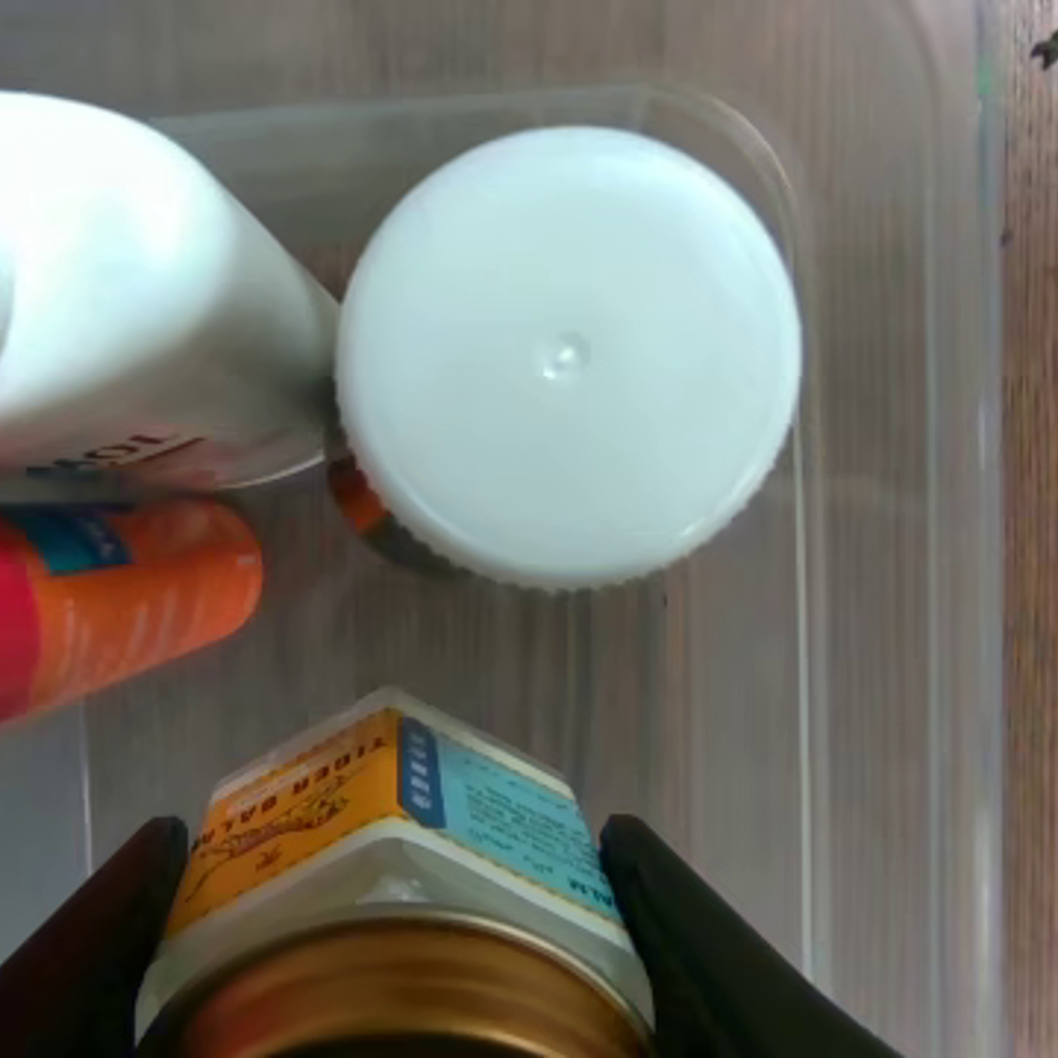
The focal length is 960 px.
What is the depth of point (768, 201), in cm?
16.7
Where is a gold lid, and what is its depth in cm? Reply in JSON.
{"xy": [374, 985], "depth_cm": 6.3}
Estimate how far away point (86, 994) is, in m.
0.064
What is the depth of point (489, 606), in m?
0.179
